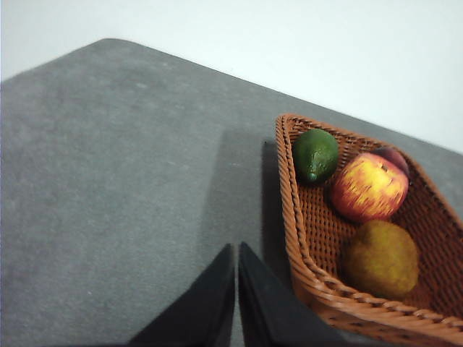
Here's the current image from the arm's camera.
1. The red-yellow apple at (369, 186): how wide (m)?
0.066
